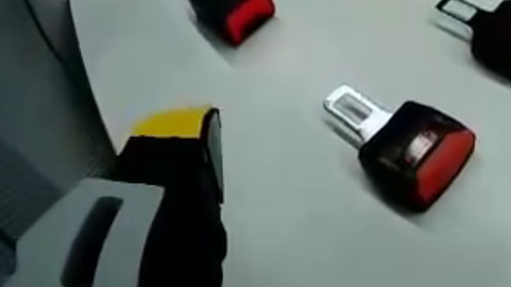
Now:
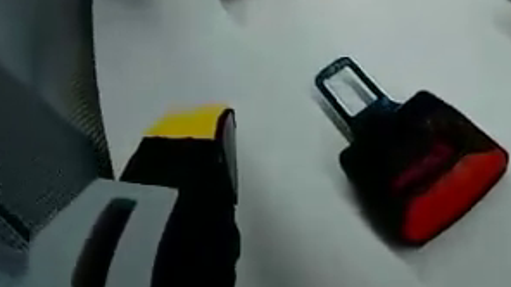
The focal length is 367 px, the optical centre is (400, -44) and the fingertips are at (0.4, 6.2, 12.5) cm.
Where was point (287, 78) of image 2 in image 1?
[295, 108]
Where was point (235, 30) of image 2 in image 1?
[240, 77]
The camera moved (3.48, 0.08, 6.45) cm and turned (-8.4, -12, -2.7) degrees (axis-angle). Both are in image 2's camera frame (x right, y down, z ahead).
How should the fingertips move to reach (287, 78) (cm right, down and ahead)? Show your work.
Match in image 1: (295, 108)
Lens distortion: large, but it has little effect on this depth
Without the rotation = (295, 108) rotated by (8.4, 12, 2.7) degrees = (372, 41)
Parallax in x = 372 - 287 = 85 px
Pixels from centre = 372 - 400 = -28 px
Depth = (focal length · move right - pixels from centre · move ahead) / parallax = (367 · 3.48 - (-28) · 6.45) / 85 = (1277.16 - (-180.6)) / 85 = 1457.76 / 85 = 17.2 cm
Right of the camera ≈ -5.7 cm
Down from the camera ≈ 6.2 cm
Offset = (right, down, depth) - fingertips = (-5.7, 6.2, 17.2) - (0.4, 6.2, 12.5) = (-6.1, 0.0, 4.7) cm
If I closed now, would that point be between the fingertips? no
